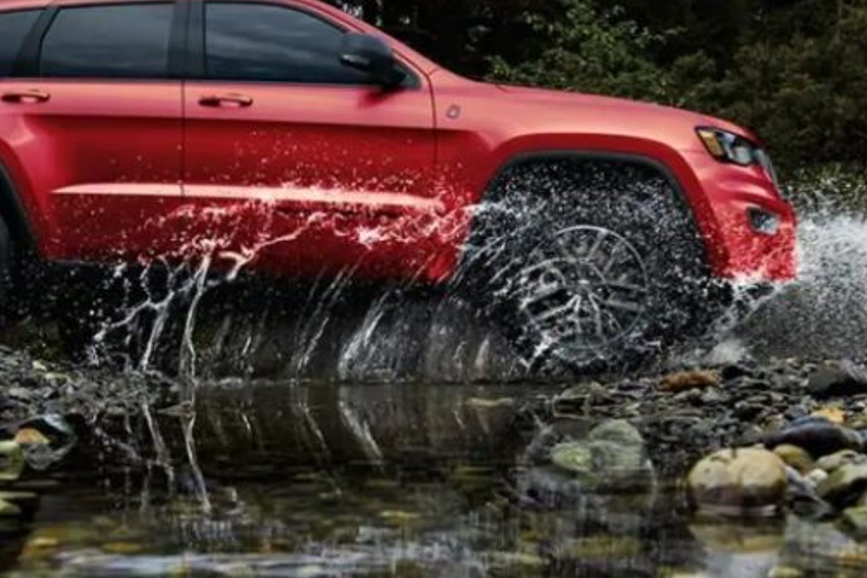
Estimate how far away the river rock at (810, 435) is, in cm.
365.8
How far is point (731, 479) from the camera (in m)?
3.150
